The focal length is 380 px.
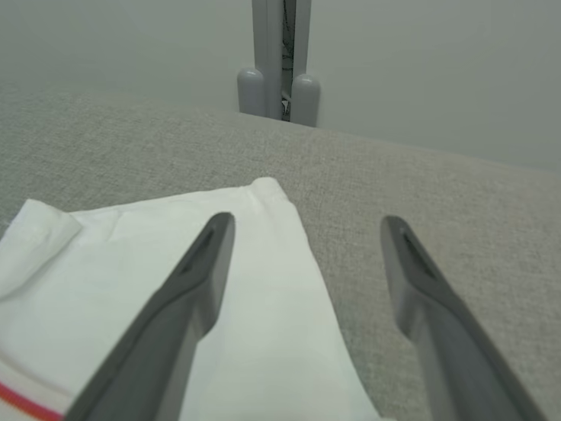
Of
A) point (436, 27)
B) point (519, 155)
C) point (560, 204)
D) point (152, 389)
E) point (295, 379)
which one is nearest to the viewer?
point (152, 389)

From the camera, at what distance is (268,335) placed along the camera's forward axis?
14.5 centimetres

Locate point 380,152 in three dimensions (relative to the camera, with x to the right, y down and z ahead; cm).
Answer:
(6.6, -3.9, 24.2)

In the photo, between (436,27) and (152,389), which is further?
(436,27)

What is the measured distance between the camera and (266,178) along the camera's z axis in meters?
0.204

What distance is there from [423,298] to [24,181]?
215mm

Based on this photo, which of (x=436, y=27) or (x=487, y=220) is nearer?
(x=487, y=220)

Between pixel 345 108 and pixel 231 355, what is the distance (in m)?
0.438

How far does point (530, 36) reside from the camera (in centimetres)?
39.2

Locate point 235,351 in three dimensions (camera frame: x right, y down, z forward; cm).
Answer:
(-1.6, 5.3, 14.2)

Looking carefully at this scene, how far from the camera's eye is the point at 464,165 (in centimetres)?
23.8

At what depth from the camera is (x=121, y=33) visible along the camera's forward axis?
1.670 ft

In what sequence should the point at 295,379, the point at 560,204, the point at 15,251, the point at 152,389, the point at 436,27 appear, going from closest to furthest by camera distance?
the point at 152,389 → the point at 295,379 → the point at 15,251 → the point at 560,204 → the point at 436,27

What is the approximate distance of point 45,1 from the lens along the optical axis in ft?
1.636

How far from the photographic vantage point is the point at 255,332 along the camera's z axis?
0.481 feet

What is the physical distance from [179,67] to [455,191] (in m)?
0.437

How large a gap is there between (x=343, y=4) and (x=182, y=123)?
0.922 feet

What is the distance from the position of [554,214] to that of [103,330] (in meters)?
0.235

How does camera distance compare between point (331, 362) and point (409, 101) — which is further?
point (409, 101)

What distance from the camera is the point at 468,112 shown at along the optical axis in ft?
1.550

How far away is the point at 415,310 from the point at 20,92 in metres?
0.322

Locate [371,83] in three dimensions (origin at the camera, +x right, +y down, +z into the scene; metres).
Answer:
(0.119, -0.167, 0.482)

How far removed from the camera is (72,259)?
6.78 inches
